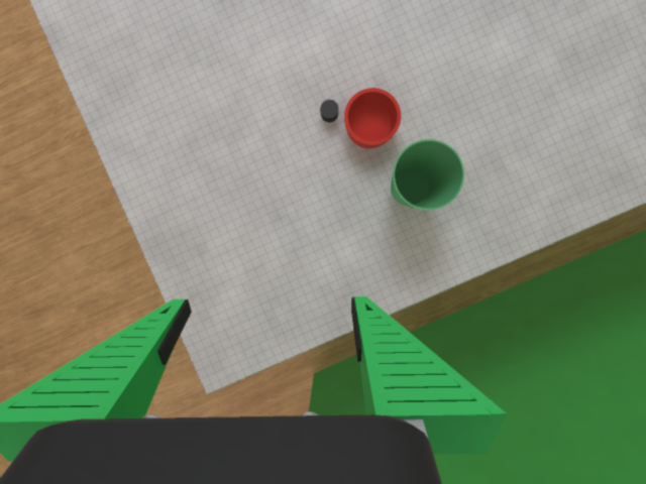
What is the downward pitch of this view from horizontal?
About 88 degrees.
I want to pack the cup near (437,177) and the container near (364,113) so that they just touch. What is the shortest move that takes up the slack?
About 1.2 in.
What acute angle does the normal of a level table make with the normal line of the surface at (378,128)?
About 0 degrees.
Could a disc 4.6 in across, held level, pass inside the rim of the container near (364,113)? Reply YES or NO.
NO.
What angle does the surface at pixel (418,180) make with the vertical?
About 90 degrees.
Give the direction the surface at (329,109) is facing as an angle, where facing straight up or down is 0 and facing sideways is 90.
About 0 degrees.
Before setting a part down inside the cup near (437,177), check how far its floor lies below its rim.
About 2.9 in.
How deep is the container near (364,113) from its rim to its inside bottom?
About 0.9 in.
